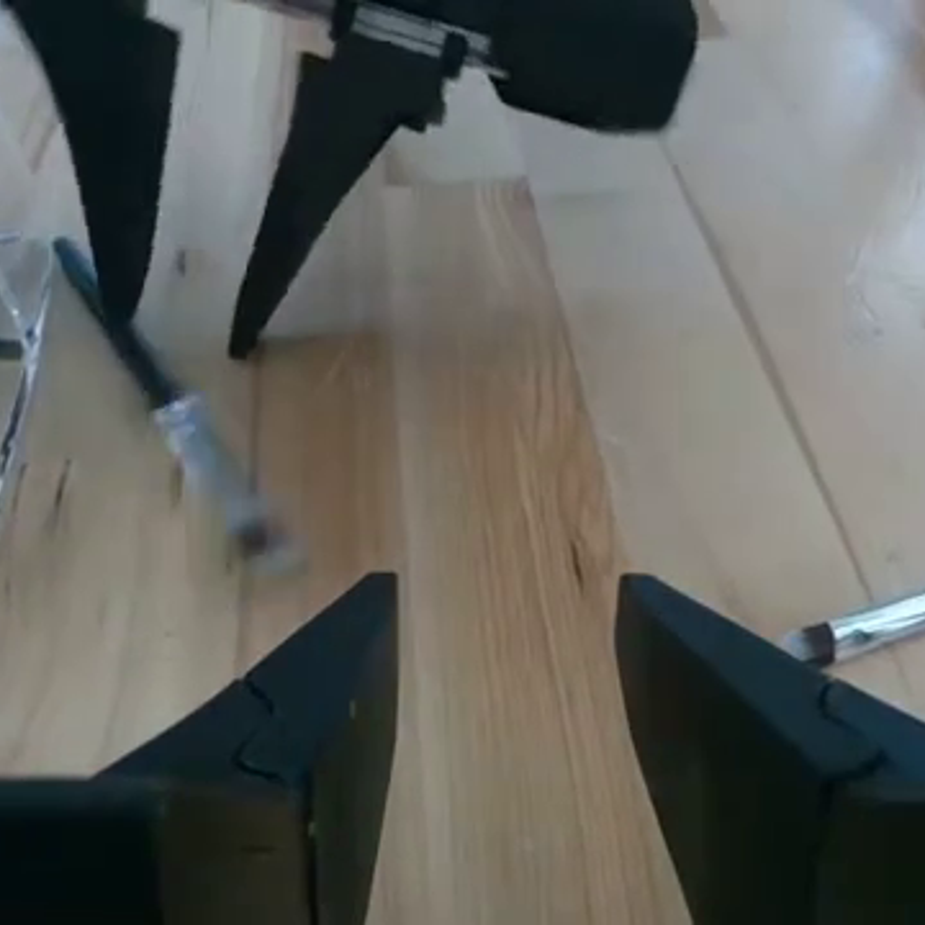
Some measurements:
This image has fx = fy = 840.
> Should the hand be moved left or right to match up with the slim dark-handled makeup brush at 846,638?
right
> how far do the fingers have to go forward to get to the slim dark-handled makeup brush at 846,638
3.6 centimetres
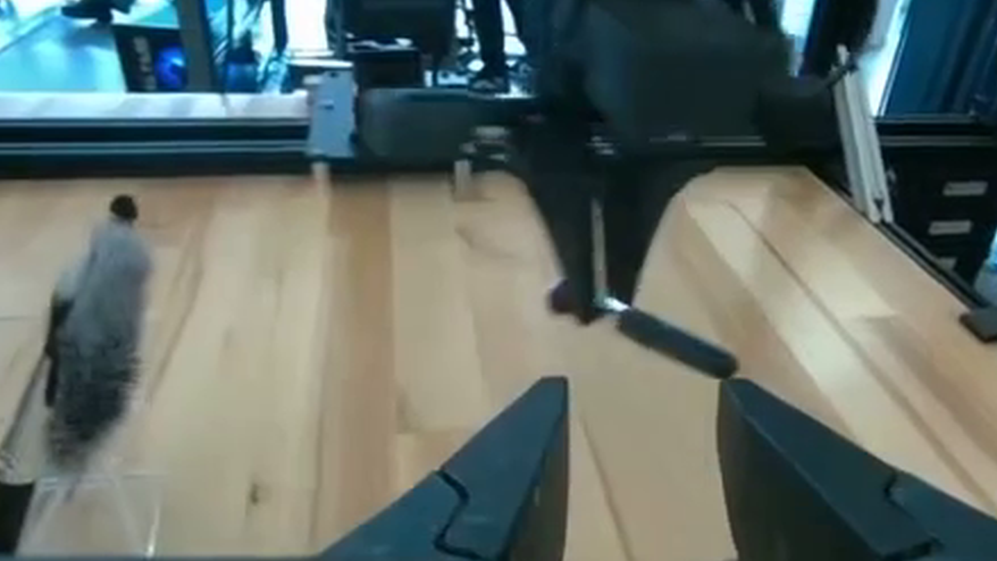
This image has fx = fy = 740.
> Should the hand be moved left or right to match up with the brush at 73,403?
left
> how far do the fingers have to go forward to get to the brush at 73,403
7.0 centimetres
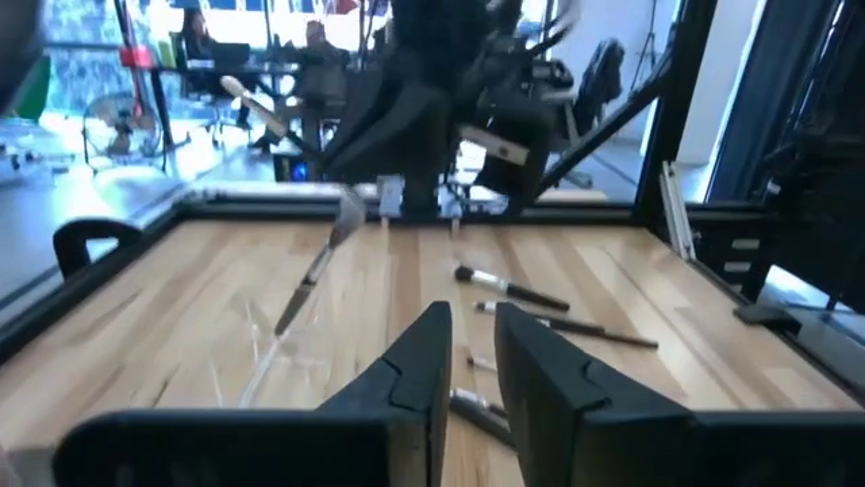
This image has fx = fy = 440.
> how far do the fingers have to go forward to get to the makeup brush at 466,275
38.2 centimetres
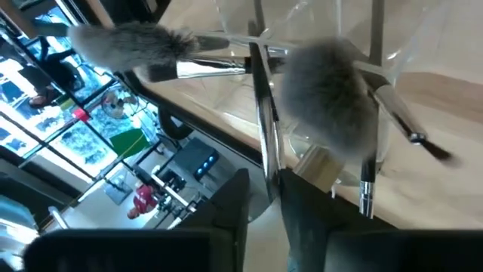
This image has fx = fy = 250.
> how far do the fingers have to go forward to get to the fluffy grey-headed brush at 126,46
4.3 centimetres
